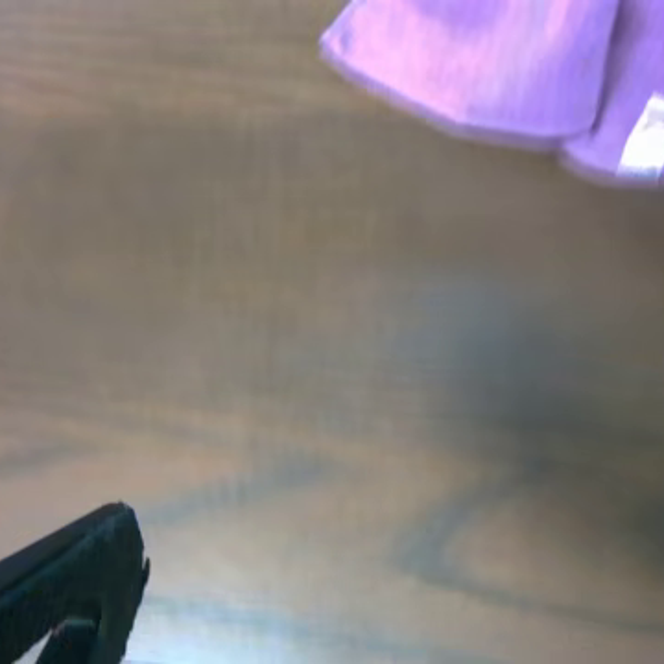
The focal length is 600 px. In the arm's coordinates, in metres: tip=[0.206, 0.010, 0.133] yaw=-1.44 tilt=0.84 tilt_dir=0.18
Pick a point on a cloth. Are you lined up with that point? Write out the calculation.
Cloth: at (607, 82)
Spot straight below the gripper: (441, 571)
Error right in the image ≈ 0.081 m
Error up in the image ≈ 0.218 m
Image right, in the arm's axes = (cos(yaw), sin(yaw)) = (cos(-1.44), sin(-1.44)) = (0.130, -0.991)
Image up, in the arm's axes = (-sin(yaw), cos(yaw)) = (0.991, 0.130)
Move = error right × image right + error up × image up = 0.081 × (0.130, -0.991) + 0.218 × (0.991, 0.130) = (0.227, -0.052) m
New position = tip + move = (0.206, 0.010) + (0.227, -0.052) = (0.433, -0.042) m
Distance to move = √(0.227² + (-0.052)²) = 0.233 m
Lined up (within 0.02 m)? 0.233 ≥ 0.02, so no
